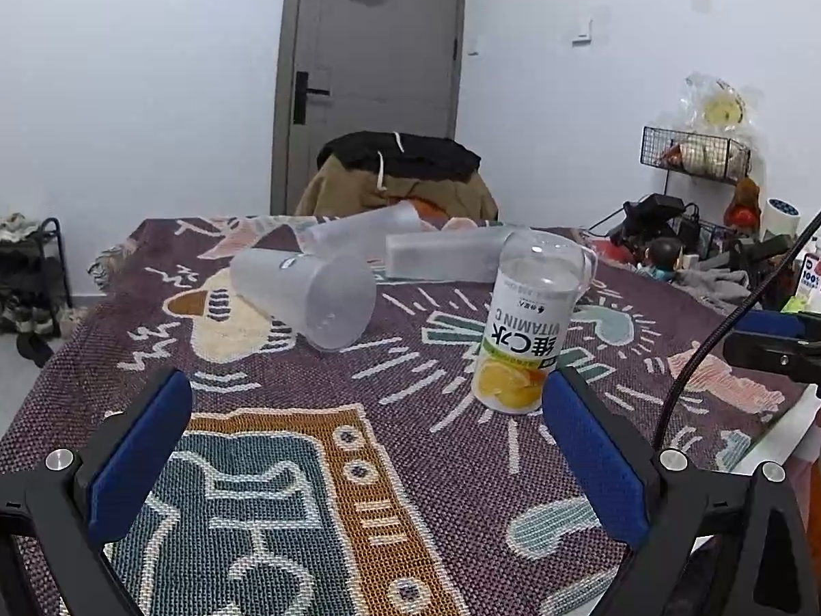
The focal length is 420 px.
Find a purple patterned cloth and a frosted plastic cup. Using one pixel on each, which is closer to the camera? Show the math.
Purple patterned cloth: pixel (483, 485), depth ≈ 21.6 cm
Frosted plastic cup: pixel (324, 297), depth ≈ 34.2 cm
Depths: 21.6 < 34.2
Closer: purple patterned cloth
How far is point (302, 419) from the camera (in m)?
0.265
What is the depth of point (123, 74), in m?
1.462
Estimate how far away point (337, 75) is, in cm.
176.0
